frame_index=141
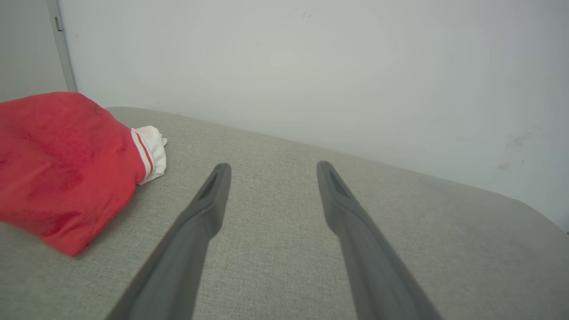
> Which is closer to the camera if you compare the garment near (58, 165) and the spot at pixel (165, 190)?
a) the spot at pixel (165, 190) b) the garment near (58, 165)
b
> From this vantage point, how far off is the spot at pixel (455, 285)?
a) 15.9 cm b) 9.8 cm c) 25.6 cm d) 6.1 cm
c
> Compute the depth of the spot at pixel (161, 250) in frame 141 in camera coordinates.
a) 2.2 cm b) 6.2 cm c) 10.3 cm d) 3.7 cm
b
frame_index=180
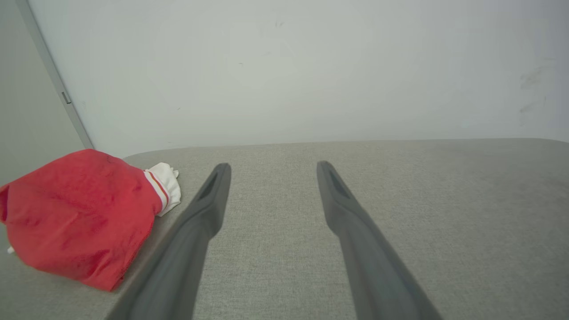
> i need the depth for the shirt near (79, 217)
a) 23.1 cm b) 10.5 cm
a
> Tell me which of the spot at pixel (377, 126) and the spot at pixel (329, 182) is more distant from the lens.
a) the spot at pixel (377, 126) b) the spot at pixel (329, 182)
a
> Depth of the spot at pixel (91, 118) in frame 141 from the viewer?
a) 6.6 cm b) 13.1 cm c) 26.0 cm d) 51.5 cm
c
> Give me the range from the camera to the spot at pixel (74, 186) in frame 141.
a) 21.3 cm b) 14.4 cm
a
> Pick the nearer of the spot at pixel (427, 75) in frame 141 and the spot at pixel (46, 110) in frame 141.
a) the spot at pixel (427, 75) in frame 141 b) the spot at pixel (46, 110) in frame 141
b
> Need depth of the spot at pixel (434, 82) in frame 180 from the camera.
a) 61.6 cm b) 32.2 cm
a
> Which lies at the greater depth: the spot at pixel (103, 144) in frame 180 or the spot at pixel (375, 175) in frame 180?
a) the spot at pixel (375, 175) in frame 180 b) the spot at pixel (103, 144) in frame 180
b
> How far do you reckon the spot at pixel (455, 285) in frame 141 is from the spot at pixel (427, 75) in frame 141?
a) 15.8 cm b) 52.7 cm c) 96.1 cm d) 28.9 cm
b
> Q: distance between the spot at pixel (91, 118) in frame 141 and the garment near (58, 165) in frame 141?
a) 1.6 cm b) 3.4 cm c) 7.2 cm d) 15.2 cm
c
